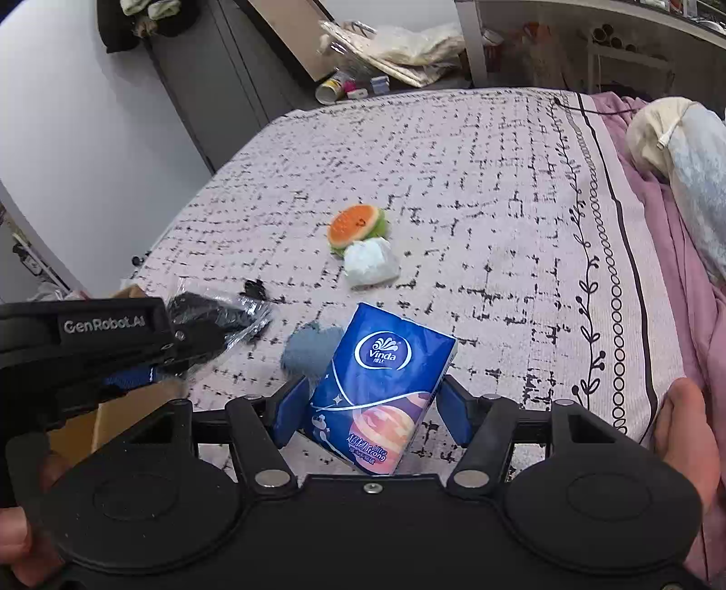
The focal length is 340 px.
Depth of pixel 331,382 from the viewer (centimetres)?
approx. 12.7 centimetres
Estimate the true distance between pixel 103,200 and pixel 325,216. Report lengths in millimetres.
approx. 1305 millimetres
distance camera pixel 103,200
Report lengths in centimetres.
approx. 105.1 centimetres
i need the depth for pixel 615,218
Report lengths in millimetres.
approx. 281 millimetres
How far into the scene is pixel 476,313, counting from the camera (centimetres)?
approx. 25.3 centimetres
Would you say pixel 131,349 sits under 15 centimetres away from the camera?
yes
